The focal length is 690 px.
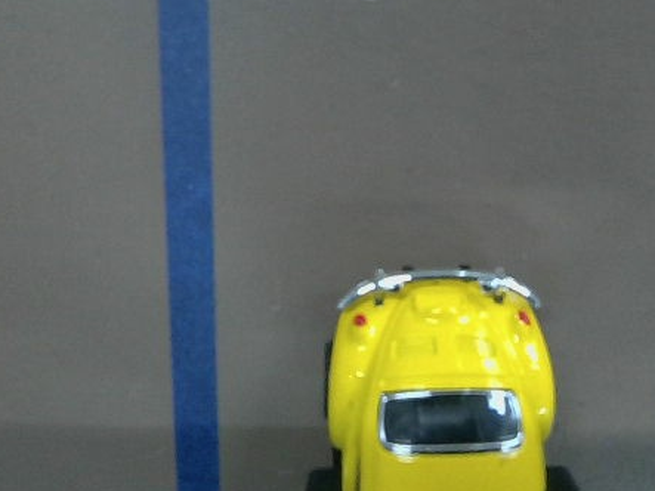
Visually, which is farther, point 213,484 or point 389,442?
point 213,484

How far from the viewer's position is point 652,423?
15.4 cm

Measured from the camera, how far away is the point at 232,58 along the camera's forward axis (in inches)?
5.67

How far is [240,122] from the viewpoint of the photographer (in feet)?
0.481

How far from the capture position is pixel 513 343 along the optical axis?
5.09 inches

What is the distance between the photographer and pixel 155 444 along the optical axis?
0.162 meters

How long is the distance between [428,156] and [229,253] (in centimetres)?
4.8

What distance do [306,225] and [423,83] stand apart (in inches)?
1.53

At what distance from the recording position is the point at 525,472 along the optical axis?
0.399 feet

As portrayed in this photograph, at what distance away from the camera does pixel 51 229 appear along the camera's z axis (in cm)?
15.4

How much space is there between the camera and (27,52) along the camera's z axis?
14.7cm

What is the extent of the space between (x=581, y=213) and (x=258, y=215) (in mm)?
70

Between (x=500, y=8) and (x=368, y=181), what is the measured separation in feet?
0.146

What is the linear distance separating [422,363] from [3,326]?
9.5 centimetres

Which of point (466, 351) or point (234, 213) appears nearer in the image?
point (466, 351)

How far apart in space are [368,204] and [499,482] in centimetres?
6.2

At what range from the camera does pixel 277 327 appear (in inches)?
6.10

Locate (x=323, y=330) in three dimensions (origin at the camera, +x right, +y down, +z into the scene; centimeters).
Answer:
(-0.1, 1.9, 15.4)

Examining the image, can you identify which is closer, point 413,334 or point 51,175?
point 413,334

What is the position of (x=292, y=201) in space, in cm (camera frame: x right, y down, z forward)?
(-0.8, -0.9, 14.9)

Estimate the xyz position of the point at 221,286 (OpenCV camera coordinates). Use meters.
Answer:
(-0.023, 0.009, 0.154)
